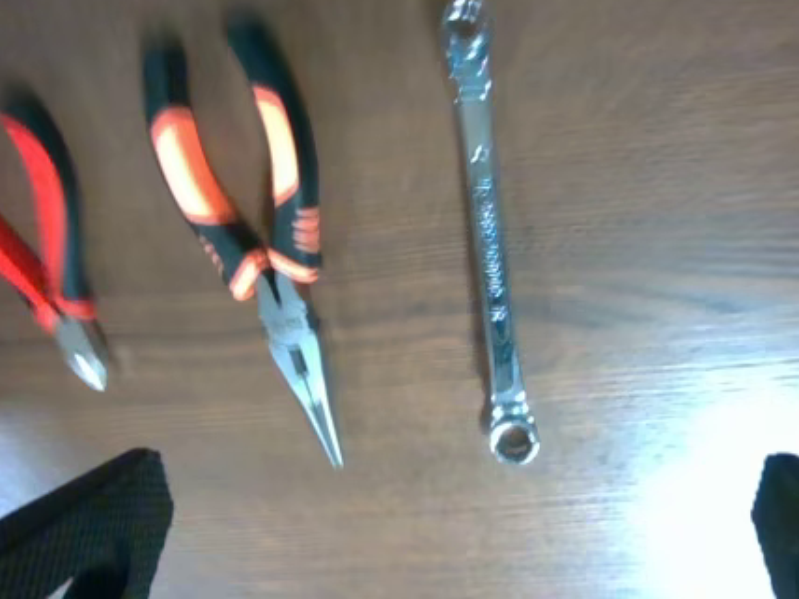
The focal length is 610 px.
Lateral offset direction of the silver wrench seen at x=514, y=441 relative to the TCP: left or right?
Going by the photo, right.

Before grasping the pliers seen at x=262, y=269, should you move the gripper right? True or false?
False

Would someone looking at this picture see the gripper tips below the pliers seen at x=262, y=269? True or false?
True.

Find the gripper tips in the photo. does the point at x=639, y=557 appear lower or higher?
The point at x=639, y=557 is lower in the photo.

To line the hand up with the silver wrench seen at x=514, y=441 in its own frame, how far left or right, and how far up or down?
You'd move 2.0 cm to the right and 9.3 cm down.

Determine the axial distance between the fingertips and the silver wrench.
Roughly 11.7 cm ahead of the tips.

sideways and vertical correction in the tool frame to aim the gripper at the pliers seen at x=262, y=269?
The in-plane displacement from the gripper axis to the pliers seen at x=262, y=269 amounts to 7.2 cm to the left and 2.2 cm down.

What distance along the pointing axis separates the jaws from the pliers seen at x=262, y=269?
12.5 cm in the pointing direction.

